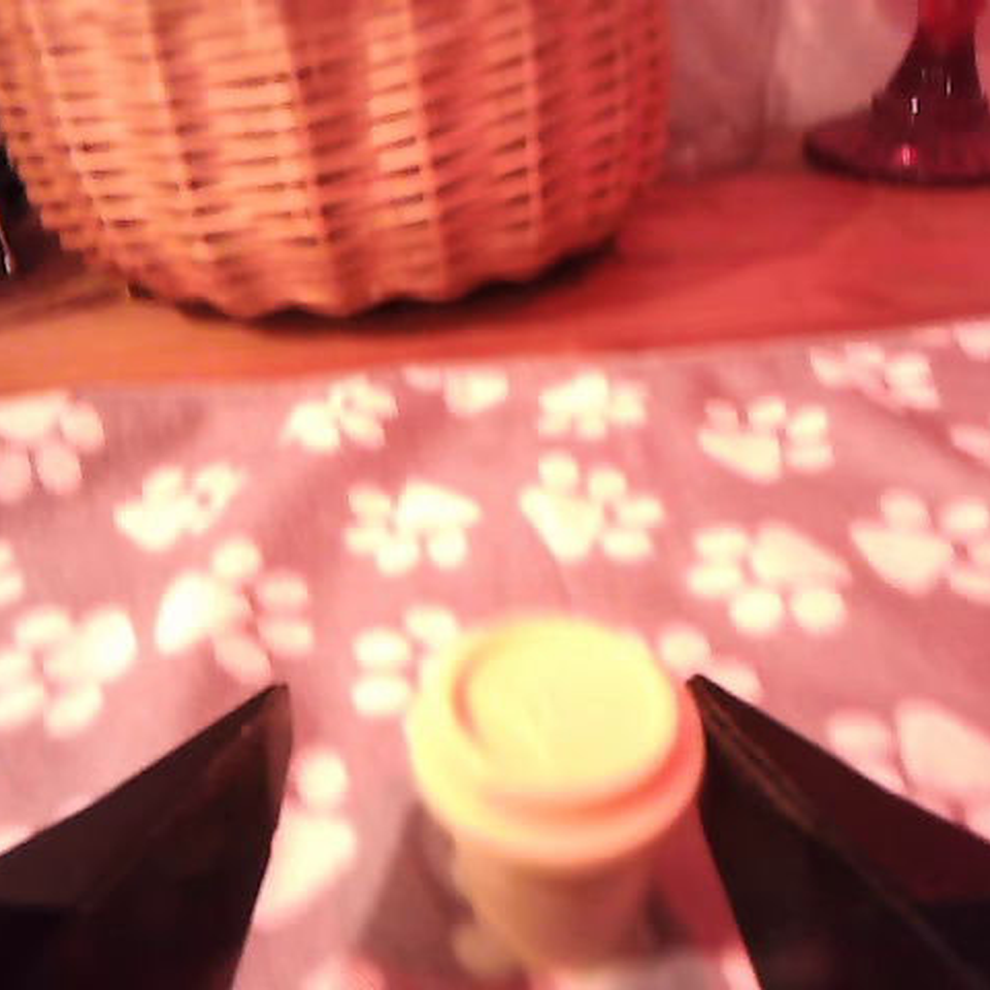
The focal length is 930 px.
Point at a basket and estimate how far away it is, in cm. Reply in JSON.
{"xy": [326, 143], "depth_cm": 24.5}
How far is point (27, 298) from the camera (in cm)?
33.6
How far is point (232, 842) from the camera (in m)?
0.10
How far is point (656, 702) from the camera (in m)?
0.11
